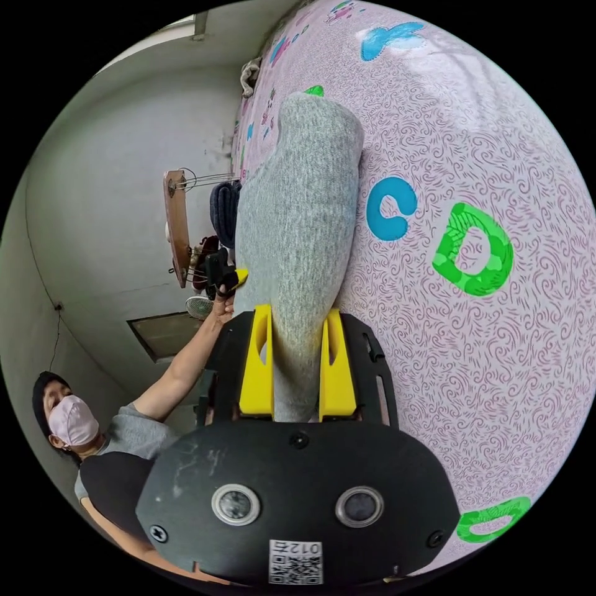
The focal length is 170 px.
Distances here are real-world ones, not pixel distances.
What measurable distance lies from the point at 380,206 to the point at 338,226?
2.7 cm

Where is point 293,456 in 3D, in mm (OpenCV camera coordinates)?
(-1, 45, 40)

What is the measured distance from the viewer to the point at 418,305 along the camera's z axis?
2.80 inches

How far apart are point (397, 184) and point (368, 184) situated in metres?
0.02

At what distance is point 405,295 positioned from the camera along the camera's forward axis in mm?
77

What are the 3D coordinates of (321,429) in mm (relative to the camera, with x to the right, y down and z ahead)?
(8, 41, 48)

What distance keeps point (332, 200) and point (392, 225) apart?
3.3 cm

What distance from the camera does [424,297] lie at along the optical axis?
0.223ft

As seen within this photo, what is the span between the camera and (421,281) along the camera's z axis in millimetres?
68

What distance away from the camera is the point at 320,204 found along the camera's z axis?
8.1cm

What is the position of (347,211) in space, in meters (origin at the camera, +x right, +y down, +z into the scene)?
(0.027, -0.049, 0.084)

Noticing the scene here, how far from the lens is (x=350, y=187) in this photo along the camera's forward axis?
0.08 m

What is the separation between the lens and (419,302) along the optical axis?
0.07 m

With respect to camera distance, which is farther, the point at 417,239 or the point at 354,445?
the point at 417,239

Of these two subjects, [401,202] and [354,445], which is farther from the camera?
[401,202]

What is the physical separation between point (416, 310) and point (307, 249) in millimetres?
62

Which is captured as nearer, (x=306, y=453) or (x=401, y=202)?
(x=306, y=453)

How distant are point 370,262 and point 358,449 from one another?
90mm

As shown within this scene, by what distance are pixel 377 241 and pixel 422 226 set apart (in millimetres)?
28

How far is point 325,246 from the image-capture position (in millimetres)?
87

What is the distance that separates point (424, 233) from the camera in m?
0.06
